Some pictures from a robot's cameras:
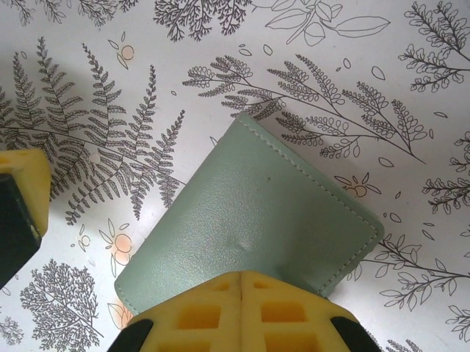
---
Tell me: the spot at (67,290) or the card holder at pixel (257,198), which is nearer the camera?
the card holder at pixel (257,198)
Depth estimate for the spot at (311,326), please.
roughly 2.4 in
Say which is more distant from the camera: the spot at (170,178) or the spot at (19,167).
the spot at (170,178)
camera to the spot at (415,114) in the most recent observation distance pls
roughly 4.5 in
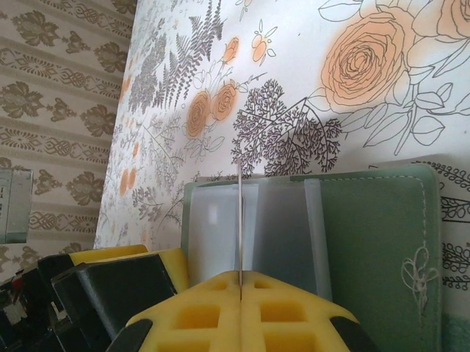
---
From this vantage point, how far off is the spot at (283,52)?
roughly 6.2 in
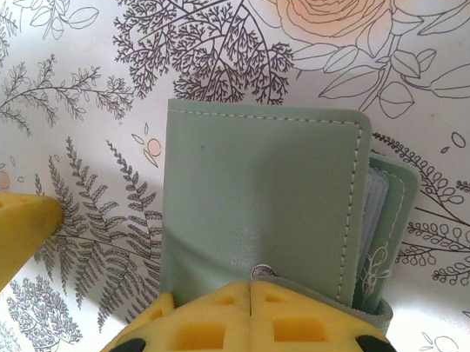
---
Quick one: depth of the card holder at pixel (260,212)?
roughly 3.7 in
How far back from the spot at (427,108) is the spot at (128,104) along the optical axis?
roughly 2.2 in
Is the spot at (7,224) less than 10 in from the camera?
yes
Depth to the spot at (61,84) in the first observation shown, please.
roughly 6.2 in
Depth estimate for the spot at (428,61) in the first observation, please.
roughly 4.4 in
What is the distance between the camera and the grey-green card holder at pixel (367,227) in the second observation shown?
roughly 3.8 in
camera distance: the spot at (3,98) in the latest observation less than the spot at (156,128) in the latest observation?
no
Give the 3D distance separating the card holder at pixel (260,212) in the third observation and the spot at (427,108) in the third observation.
roughly 2.1 in
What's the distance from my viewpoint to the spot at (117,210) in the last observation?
roughly 6.2 in
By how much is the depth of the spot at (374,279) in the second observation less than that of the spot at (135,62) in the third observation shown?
1.8 in
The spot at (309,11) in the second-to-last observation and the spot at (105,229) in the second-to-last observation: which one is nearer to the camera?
the spot at (309,11) in the second-to-last observation
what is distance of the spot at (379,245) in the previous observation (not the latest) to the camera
roughly 3.6 in
